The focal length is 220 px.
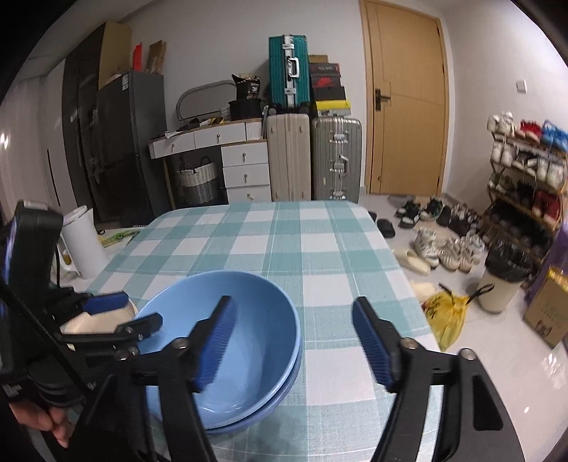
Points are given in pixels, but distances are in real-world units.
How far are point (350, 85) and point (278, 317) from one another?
2054 mm

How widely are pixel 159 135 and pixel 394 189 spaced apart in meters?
2.321

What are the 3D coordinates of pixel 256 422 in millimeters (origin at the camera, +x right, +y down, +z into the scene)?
(-26, 119, 111)

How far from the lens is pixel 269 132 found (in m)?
1.341

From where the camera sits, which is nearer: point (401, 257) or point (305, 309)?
point (305, 309)

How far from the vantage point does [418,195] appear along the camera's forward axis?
2.043 metres

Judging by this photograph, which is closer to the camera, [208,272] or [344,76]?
[208,272]

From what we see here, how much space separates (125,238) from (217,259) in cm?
63.1

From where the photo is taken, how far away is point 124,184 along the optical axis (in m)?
1.467

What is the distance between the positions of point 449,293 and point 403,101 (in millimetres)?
1872

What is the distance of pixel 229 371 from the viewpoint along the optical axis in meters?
0.206

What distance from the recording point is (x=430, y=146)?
5.732 ft

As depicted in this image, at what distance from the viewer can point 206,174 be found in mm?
1546

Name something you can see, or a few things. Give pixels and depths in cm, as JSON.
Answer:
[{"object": "blue bowl", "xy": [249, 341], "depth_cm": 23.0}]

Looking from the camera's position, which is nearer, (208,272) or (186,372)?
(186,372)

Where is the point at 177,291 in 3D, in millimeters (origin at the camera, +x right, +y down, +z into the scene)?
(-131, 50, 216)

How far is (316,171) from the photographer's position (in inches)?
58.32

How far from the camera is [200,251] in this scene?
1.514 feet
